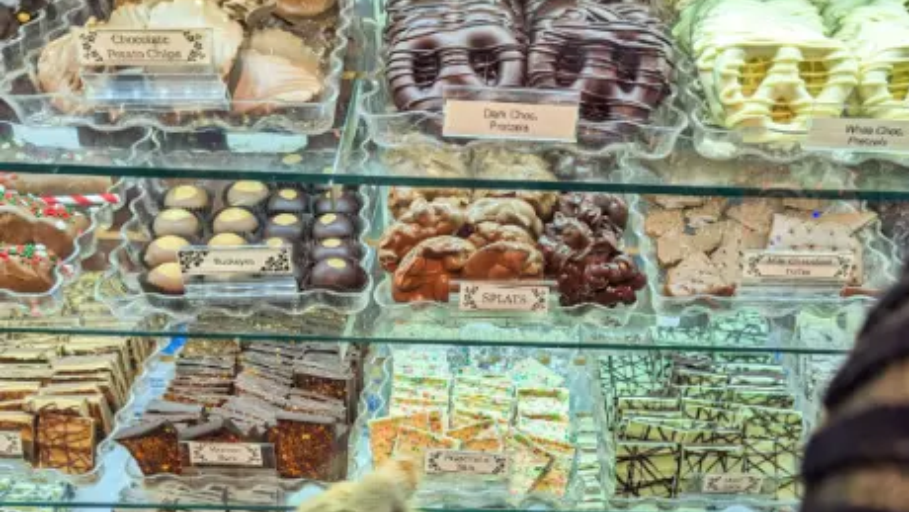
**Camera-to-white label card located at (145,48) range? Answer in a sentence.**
Along the camera's viewing axis, the white label card located at (145,48) is 89.7 centimeters out.

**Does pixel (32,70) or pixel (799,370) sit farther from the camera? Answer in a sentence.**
Of the pair pixel (32,70) and pixel (799,370), the one farther out is pixel (799,370).

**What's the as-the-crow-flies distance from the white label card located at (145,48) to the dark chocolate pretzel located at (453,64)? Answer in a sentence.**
The segment joining the white label card located at (145,48) and the dark chocolate pretzel located at (453,64) has a length of 17.4 centimeters.

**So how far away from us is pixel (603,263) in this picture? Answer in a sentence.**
Pixel (603,263) sits 100.2 centimeters from the camera.

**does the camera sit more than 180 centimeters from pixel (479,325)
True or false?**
False

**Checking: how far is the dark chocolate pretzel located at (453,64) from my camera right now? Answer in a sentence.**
Looking through the camera, the dark chocolate pretzel located at (453,64) is about 90.9 centimeters away.

